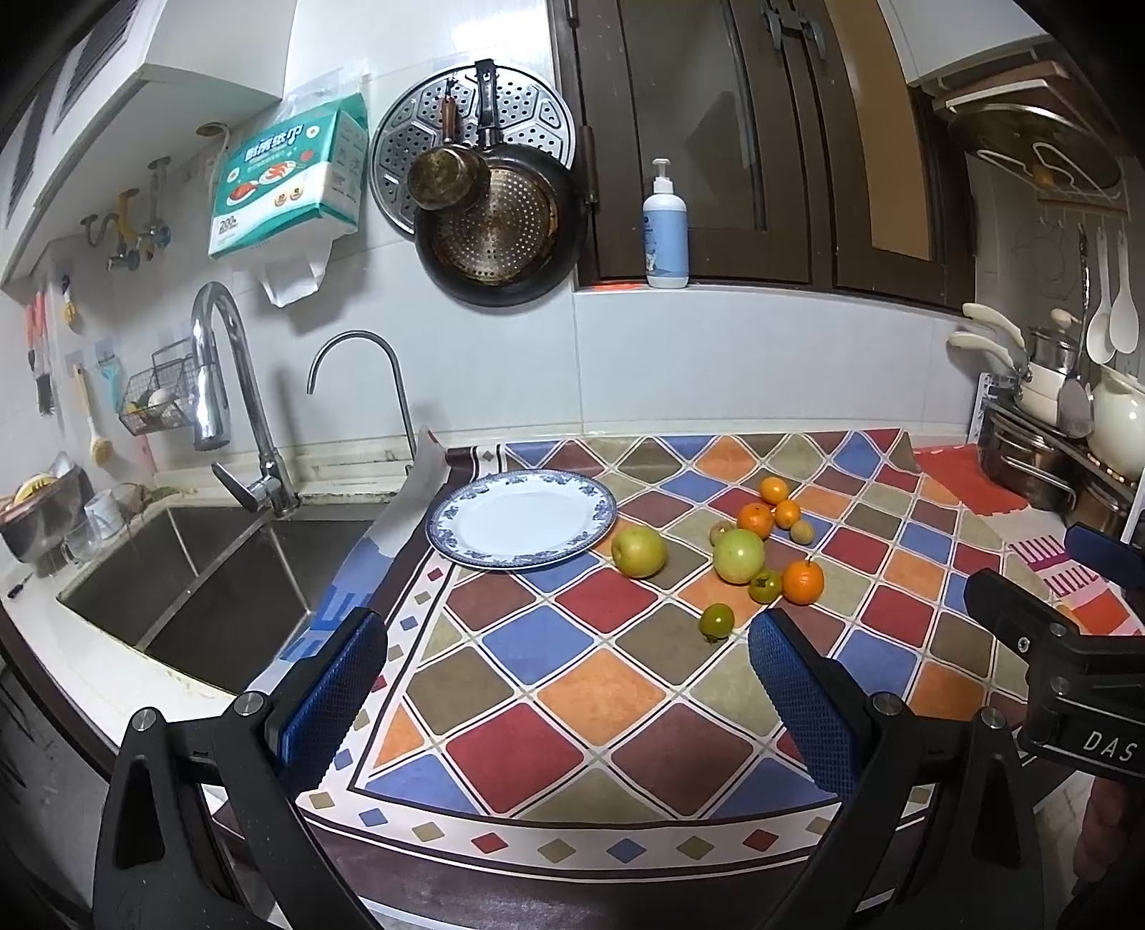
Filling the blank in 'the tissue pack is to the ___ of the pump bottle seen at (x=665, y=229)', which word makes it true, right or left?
left
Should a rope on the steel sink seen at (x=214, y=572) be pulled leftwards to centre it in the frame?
no
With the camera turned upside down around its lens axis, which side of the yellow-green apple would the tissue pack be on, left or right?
right
